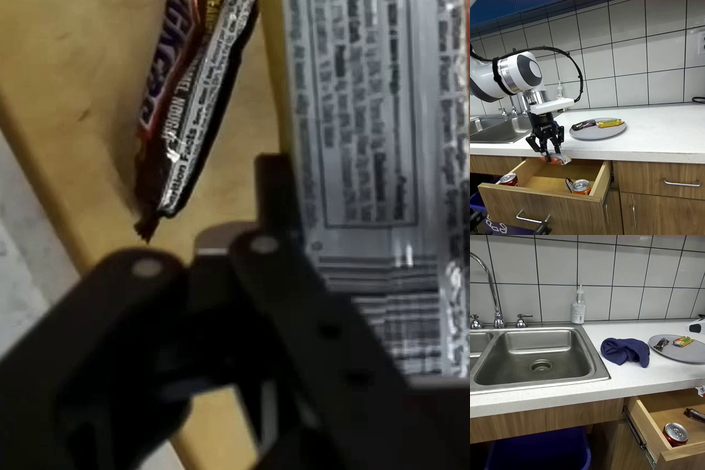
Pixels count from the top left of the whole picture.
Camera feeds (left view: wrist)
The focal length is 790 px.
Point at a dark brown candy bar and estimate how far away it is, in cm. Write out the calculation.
Location: (197, 63)
Endpoints: (154, 52), (238, 72)
Size in the image = sqrt((238 - 154)^2 + (72 - 52)^2) = 86 px
Real size ≈ 3.2 cm
Distance from the camera = focal length * real size / size in the image = 790 * 3.2 / 86 = 29.4 cm
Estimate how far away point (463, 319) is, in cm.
16.1
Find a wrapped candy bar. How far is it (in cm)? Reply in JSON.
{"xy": [372, 50], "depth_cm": 15.2}
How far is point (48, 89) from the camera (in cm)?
31.8
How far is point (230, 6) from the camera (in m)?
0.280
